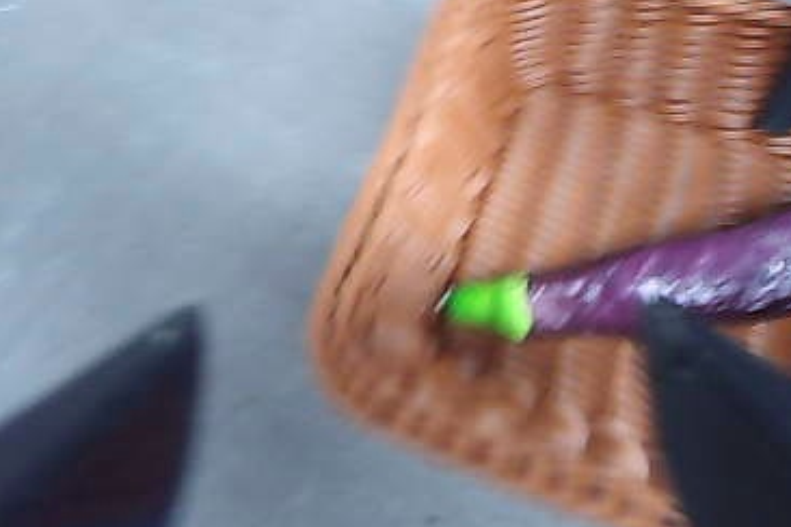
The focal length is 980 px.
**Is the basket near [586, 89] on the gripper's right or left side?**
right

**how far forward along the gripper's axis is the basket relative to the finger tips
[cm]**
roughly 35.2 cm

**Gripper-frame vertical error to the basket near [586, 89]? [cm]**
down by 7.9 cm

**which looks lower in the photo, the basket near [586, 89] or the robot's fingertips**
the robot's fingertips

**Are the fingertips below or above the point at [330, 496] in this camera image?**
above

